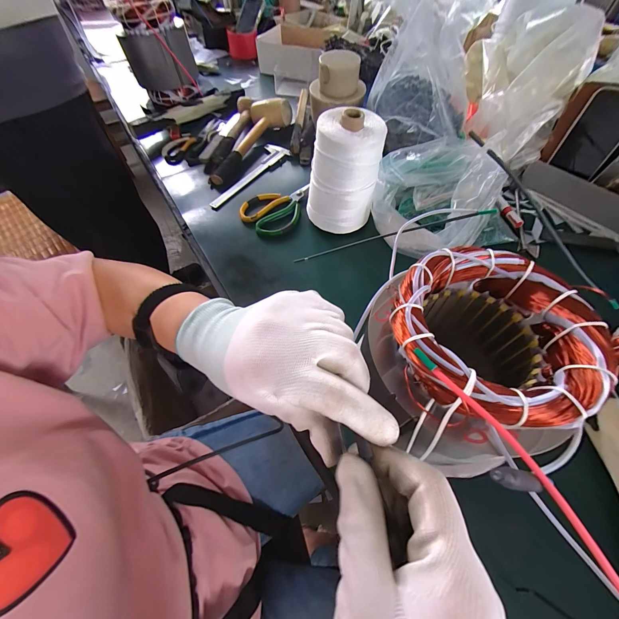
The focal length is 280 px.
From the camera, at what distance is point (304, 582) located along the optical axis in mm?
411

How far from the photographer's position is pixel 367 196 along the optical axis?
440mm

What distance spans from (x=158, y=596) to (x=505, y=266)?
0.394 m

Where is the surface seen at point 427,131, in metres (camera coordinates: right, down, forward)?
(0.208, -0.314, 0.485)

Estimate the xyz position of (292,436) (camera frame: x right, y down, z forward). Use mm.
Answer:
(-32, 233, 506)

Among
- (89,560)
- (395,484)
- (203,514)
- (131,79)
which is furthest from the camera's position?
(131,79)

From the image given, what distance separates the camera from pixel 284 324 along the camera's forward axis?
0.168 metres

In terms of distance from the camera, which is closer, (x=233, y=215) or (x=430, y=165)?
(x=430, y=165)

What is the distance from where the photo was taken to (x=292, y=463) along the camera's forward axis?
0.480 meters

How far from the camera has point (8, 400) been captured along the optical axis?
0.205m

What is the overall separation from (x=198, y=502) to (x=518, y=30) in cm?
97.1

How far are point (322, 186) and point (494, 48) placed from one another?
0.510 m

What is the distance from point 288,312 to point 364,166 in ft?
1.018

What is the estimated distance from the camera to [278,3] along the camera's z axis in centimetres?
95.8

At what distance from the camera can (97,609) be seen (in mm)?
181

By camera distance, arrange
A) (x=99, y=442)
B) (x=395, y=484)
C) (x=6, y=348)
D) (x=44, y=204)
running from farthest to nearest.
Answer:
(x=44, y=204) → (x=99, y=442) → (x=6, y=348) → (x=395, y=484)

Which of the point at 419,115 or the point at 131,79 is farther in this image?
the point at 131,79

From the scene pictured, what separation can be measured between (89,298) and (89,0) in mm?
1748

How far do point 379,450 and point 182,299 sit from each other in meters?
0.210

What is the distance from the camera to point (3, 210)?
0.812 meters

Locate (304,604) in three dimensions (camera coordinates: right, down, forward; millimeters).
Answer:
(-8, 412, 385)

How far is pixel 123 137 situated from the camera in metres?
1.659
